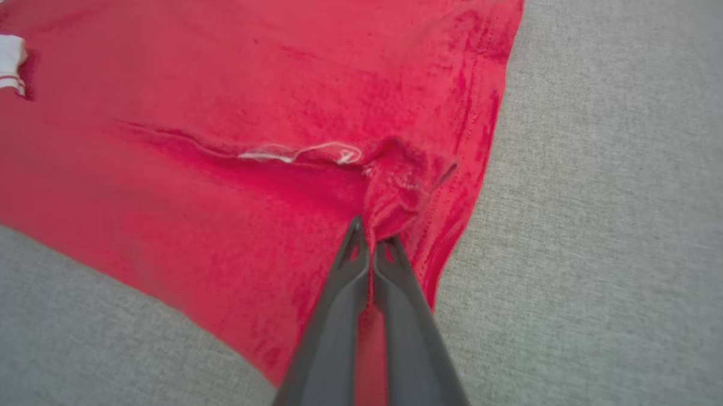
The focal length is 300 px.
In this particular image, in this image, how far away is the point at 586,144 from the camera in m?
0.142

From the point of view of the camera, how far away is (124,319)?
0.127m

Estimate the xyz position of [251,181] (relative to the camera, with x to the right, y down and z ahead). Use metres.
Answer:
(-0.053, -0.010, 0.141)

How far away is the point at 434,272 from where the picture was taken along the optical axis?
0.389 ft

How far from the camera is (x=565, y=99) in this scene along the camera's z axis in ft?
0.509

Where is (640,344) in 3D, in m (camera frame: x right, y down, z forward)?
(0.103, 0.053, 0.106)

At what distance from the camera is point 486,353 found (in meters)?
0.109

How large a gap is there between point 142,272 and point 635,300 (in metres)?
0.206

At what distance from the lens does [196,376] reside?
0.116 metres

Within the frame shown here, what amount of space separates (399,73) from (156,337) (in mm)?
175

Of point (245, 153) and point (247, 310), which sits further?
point (245, 153)

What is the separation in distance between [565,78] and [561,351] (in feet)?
0.468

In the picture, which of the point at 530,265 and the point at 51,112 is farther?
the point at 51,112

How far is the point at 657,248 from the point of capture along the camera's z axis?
0.119 m

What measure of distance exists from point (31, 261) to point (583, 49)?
0.331m

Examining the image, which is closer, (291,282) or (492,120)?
(291,282)

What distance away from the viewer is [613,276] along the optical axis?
11.6cm

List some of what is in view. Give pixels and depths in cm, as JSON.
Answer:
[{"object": "garment", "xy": [246, 132], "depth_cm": 15.4}]
